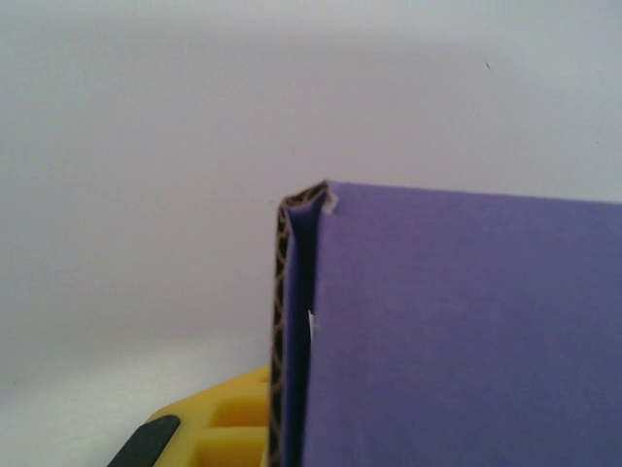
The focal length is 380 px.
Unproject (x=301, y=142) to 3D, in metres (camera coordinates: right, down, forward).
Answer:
(-0.003, -0.047, 0.197)

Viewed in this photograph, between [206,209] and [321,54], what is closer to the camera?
[206,209]

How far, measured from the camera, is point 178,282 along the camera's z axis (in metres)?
0.15

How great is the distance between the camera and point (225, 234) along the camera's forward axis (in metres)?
0.17

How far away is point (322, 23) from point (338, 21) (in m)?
0.01

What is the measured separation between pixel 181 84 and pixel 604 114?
1.425ft

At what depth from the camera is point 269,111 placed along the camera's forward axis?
191 millimetres

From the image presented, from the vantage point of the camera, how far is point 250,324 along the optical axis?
16.3 centimetres

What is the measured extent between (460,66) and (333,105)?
5.20 inches

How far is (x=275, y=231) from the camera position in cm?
17.8

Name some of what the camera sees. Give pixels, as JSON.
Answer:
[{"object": "paper box", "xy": [456, 330]}]

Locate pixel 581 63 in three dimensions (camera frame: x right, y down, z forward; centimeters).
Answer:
(28.5, -17.6, 39.2)

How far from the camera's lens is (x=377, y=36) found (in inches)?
9.61

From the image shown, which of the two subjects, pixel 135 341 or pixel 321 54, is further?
pixel 321 54

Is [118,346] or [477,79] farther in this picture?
[477,79]

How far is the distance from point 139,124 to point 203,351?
3.83 inches

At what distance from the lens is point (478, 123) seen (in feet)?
0.92

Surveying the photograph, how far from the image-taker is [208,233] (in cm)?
16.3
